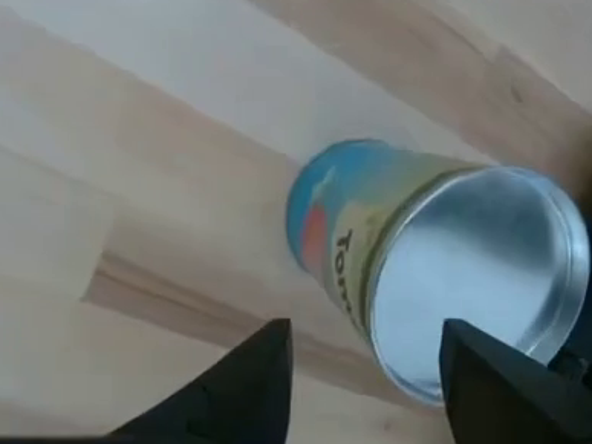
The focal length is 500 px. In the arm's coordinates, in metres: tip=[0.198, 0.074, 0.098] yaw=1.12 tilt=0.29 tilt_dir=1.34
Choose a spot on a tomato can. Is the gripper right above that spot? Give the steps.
Tomato can: pixel (439, 262)
Where the gripper would land: (344, 306)
Gap right in the image ≈ 0.022 m
Gap up in the image ≈ 0.012 m
Image right, in the arm's axes = (cos(yaw), sin(yaw)) = (cos(1.12), sin(1.12)) = (0.436, 0.900)
Image up, in the arm's axes = (-sin(yaw), cos(yaw)) = (-0.900, 0.436)
Move = gap right * image right + gap up * image up = 0.022 * (0.436, 0.900) + 0.012 * (-0.900, 0.436) = (-0.001, 0.025) m
Target = tip + move = (0.198, 0.074) + (-0.001, 0.025) = (0.197, 0.099) m
Length of the move = sqrt((-0.001)^2 + 0.025^2) = 0.025 m
Lined up (within 0.02 m)? 0.025 >= 0.02, so no
